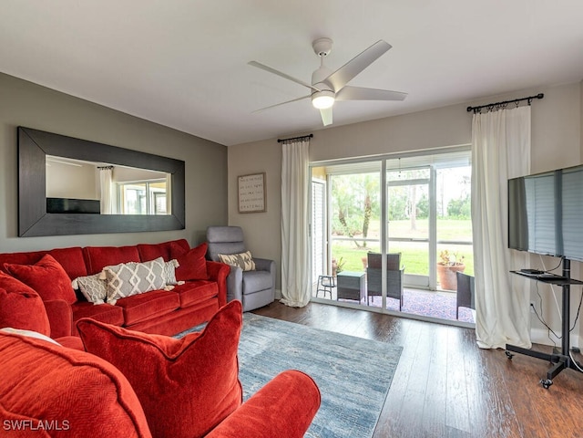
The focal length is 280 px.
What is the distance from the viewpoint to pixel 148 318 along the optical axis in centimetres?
276

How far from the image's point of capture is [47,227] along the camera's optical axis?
2869mm

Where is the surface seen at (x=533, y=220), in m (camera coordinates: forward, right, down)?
(2.54, 2.19, 0.01)

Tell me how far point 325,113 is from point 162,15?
1383 mm

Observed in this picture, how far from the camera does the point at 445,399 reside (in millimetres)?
2033

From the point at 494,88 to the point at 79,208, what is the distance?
4.62 meters

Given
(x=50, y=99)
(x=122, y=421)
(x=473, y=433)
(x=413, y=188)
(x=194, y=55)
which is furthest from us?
(x=413, y=188)

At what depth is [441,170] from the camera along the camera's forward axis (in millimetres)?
3525

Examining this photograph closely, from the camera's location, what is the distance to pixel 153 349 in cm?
72

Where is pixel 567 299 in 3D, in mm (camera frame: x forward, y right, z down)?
(2314, 2273, 665)

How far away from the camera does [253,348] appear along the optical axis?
279 centimetres

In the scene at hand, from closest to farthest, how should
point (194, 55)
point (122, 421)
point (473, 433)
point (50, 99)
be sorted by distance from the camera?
point (122, 421) < point (473, 433) < point (194, 55) < point (50, 99)

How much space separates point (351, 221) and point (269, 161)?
1.69 meters

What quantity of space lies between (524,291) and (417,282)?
3.68 ft

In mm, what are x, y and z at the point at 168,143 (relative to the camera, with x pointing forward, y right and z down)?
(4137, -1807, -1108)

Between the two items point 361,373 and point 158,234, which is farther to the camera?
point 158,234

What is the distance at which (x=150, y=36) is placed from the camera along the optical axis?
80.7 inches

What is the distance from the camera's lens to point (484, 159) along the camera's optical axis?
119 inches

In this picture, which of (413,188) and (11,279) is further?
(413,188)

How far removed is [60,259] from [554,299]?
4917 mm

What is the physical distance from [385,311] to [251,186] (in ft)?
9.47

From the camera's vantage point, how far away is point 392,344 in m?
2.89

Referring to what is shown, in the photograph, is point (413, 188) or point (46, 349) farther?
point (413, 188)
